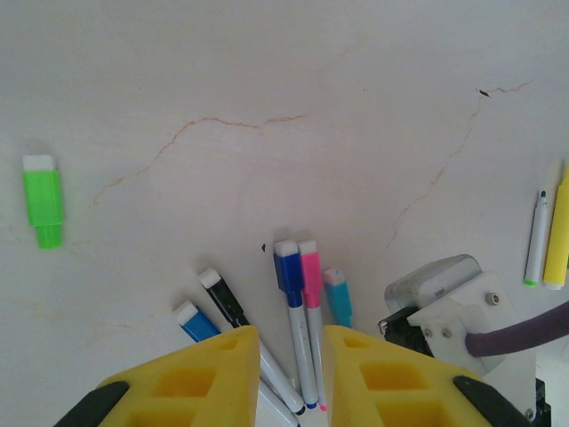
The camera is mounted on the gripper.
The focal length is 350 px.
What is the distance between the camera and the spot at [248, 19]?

Roughly 19.5 cm.

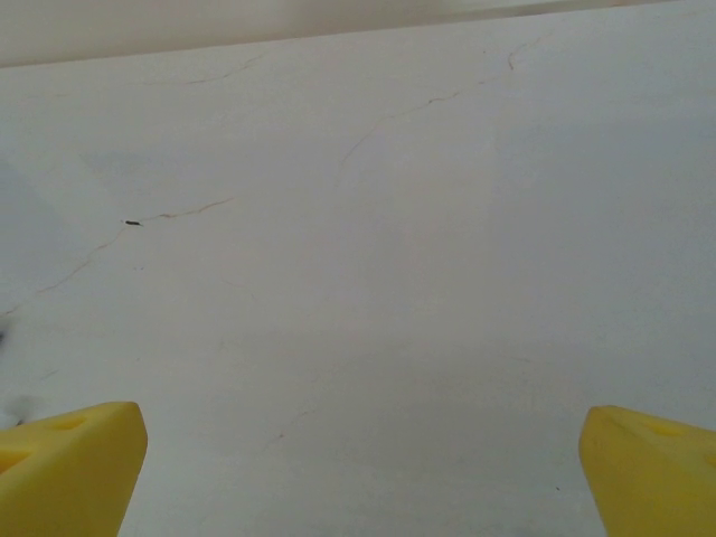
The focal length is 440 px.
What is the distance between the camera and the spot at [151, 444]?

Roughly 17.5 cm.

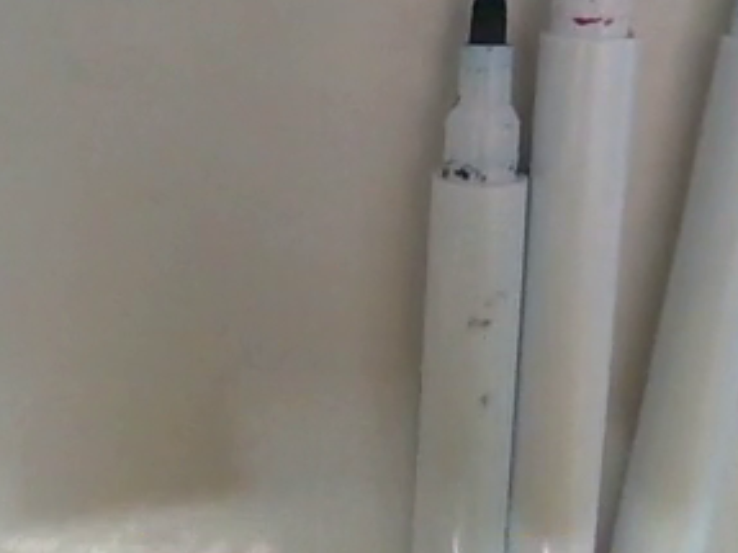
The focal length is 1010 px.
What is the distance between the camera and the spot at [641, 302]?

Roughly 10.6 cm.

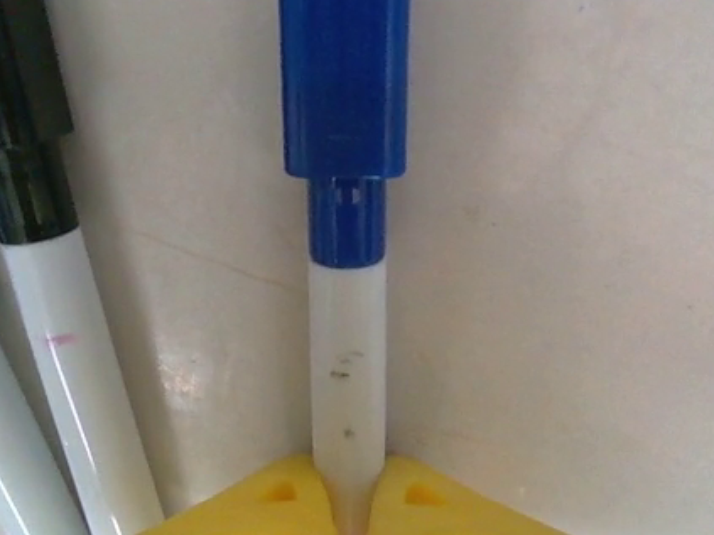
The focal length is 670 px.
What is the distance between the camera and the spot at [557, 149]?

Roughly 7.7 cm.

